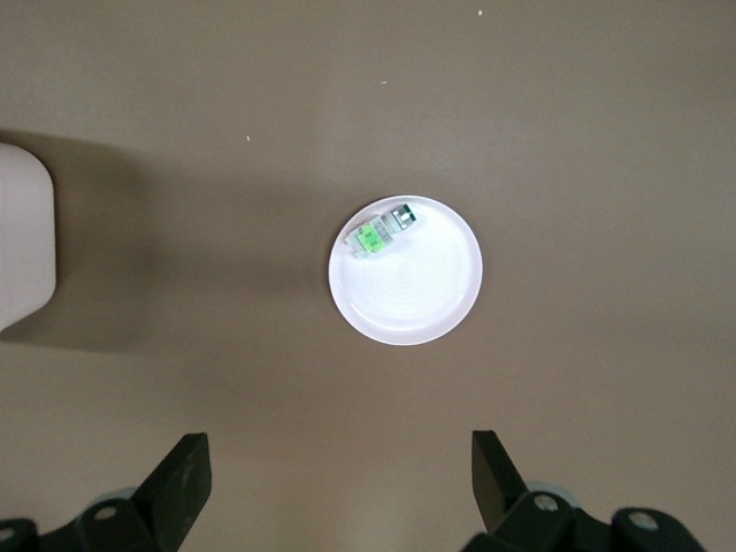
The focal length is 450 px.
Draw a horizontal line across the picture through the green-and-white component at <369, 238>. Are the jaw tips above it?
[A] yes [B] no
B
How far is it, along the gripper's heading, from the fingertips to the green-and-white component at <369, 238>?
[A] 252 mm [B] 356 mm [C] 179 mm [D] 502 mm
B
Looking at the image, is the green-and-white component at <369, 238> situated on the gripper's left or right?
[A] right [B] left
A
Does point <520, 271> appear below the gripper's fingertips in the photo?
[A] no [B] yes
A
